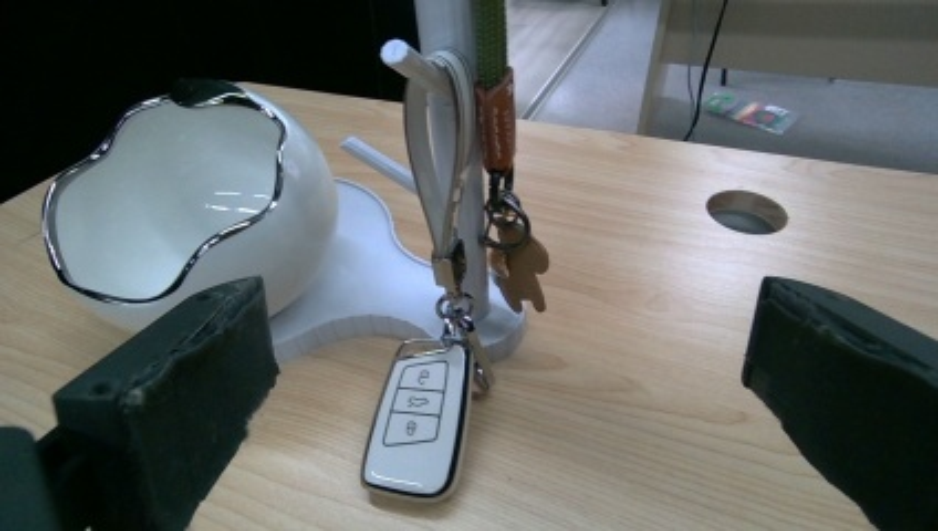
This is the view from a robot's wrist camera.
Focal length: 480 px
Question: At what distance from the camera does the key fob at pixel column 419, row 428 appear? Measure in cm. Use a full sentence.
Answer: In camera coordinates, the key fob at pixel column 419, row 428 has a depth of 19.7 cm.

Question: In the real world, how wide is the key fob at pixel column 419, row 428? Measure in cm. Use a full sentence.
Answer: The key fob at pixel column 419, row 428 is roughly 3.9 cm across.

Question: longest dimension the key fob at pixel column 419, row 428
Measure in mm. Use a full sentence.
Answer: The span of the key fob at pixel column 419, row 428 along its longest direction is 65 mm.

